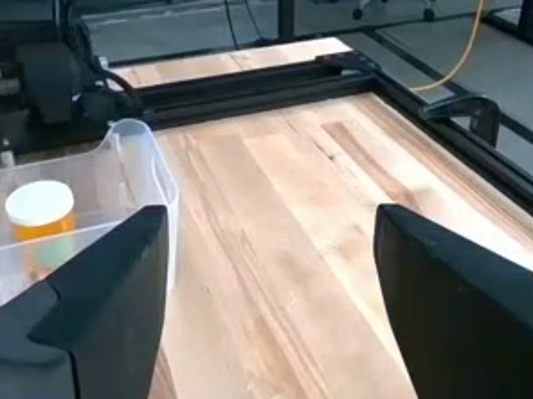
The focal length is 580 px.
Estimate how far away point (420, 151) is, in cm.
56.8
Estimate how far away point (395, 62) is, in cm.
293.5
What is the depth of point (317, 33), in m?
3.369
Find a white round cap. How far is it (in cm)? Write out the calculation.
Position in the image: (38, 205)
Edges: (6, 212), (72, 195)
Span in pixels = √((72 − 6)² + (212 − 195)²) = 68 px
True span ≈ 4.5 cm
Depth = focal length × true span ÷ span in pixels = 580 × 4.5 ÷ 68 = 38.4 cm
